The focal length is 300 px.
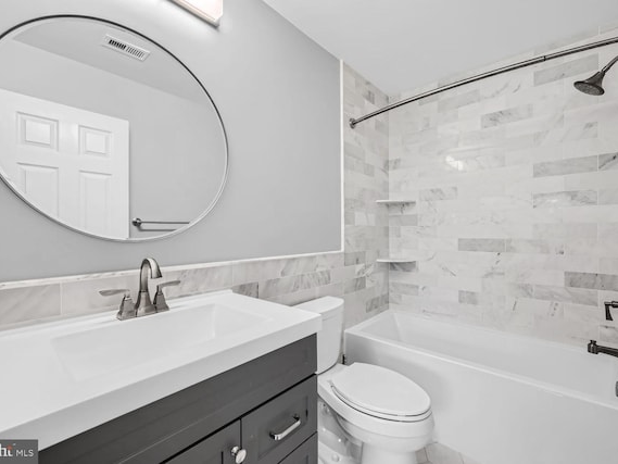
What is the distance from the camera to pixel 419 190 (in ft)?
8.31

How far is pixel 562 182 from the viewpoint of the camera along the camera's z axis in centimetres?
192

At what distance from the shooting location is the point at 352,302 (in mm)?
2229

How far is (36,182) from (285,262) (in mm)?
1099

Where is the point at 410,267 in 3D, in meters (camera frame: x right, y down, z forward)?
(0.89, 0.31, 2.58)

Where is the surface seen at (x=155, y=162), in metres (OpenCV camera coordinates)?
(-0.63, -0.28, 1.21)

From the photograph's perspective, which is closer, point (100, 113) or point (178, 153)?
point (100, 113)

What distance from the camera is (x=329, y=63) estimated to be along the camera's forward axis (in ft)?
6.82

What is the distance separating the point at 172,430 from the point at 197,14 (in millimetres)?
1579

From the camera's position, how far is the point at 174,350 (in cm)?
105

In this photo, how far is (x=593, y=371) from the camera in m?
1.75

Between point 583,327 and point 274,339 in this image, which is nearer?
point 274,339

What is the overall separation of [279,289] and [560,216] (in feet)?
6.21

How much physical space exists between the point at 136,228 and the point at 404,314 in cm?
217

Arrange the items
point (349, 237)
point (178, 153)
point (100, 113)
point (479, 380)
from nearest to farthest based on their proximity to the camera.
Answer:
point (100, 113) → point (178, 153) → point (479, 380) → point (349, 237)

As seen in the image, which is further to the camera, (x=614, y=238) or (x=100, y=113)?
(x=614, y=238)

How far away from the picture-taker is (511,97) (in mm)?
2112

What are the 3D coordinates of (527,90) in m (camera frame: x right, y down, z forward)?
(1.52, -0.98, 2.05)

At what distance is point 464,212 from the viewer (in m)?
2.30

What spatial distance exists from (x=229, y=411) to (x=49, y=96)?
1.12m

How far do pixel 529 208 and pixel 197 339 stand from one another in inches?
88.0

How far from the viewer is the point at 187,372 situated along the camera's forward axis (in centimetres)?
65

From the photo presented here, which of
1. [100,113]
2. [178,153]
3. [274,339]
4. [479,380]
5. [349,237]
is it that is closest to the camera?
[274,339]
